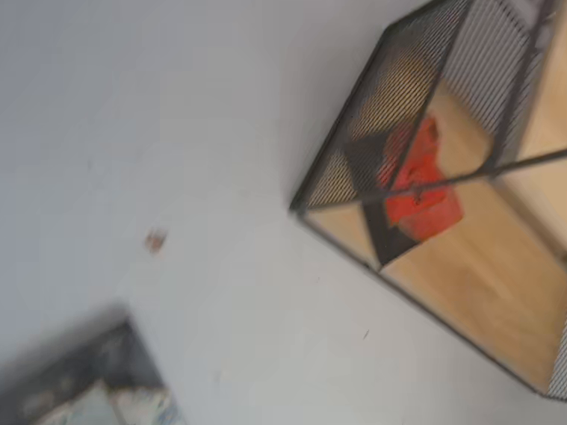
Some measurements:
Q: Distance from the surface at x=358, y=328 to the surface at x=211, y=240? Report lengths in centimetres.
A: 12.9
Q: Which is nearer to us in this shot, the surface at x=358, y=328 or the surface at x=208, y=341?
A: surface at x=208, y=341
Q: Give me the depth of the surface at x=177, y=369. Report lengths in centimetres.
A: 29.8
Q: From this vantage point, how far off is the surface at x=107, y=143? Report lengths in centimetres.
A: 28.0
